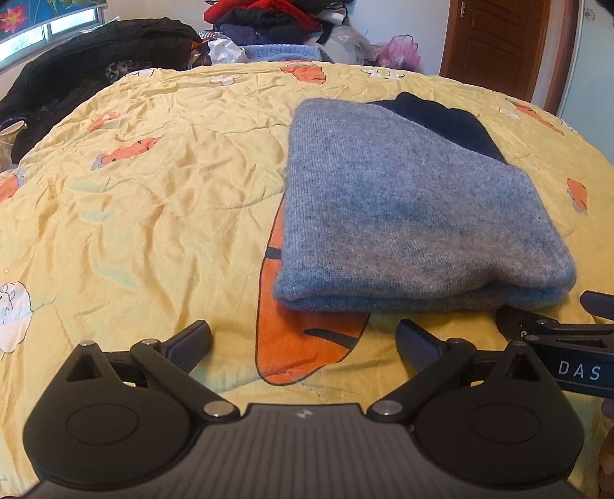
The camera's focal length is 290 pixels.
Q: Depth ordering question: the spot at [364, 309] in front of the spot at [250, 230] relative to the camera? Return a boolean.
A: true
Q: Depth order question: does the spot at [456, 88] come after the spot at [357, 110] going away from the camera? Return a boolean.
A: true
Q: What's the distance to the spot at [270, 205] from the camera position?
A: 0.215 m
